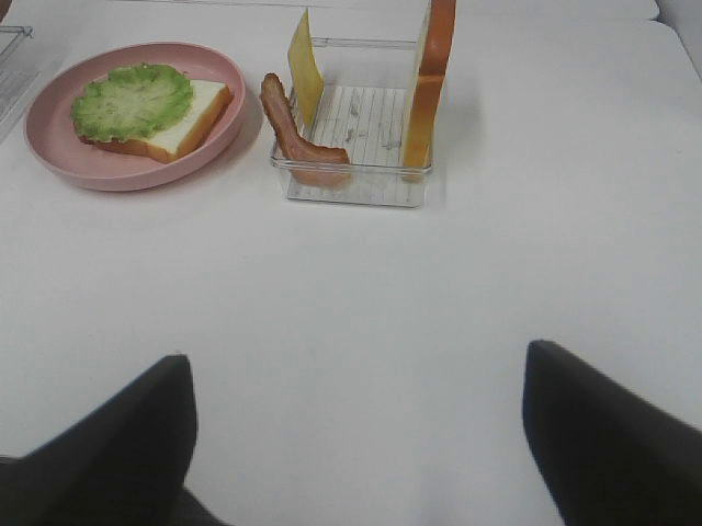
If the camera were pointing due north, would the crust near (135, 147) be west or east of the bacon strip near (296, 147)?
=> west
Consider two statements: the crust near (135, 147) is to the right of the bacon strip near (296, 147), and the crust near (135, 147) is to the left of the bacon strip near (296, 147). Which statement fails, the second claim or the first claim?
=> the first claim
